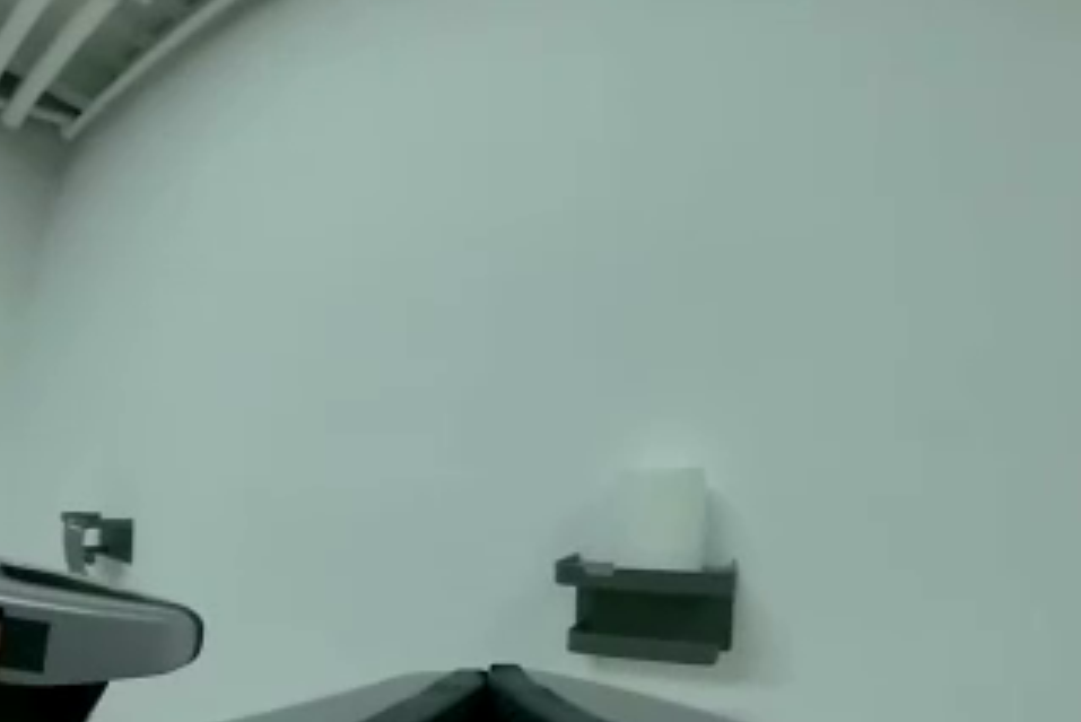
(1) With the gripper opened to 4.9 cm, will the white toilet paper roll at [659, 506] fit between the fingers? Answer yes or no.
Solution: no
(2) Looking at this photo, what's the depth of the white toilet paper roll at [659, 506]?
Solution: Depth: 0.461 m.
